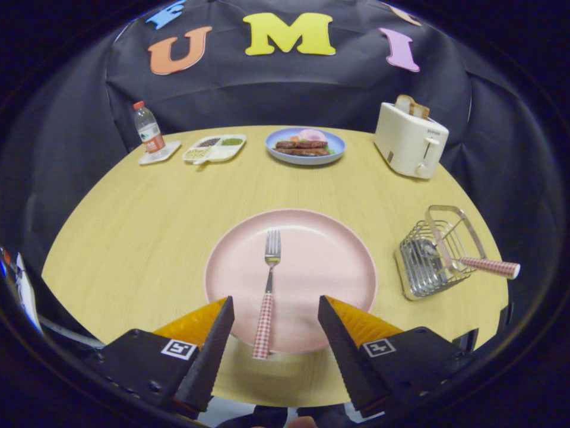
Question: Under 30 centimetres from the camera, the fork located at x=268, y=291? (Y/N)
Answer: Y

Question: How much is the distance from the fork located at x=268, y=291 to the plate located at x=330, y=267, in centimeters? A rough figure will do. Reply in plain English.
Answer: The segment joining the fork located at x=268, y=291 and the plate located at x=330, y=267 has a length of 8 centimetres.

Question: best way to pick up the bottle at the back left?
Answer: grip its body, keep it upright

Question: the depth at the plate located at x=330, y=267, in centimeters? A rough figure will do. Reply in plain English.
Answer: The camera is separated from the plate located at x=330, y=267 by 23 centimetres.

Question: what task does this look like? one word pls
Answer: Tableware

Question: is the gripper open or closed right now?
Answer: The gripper is open.

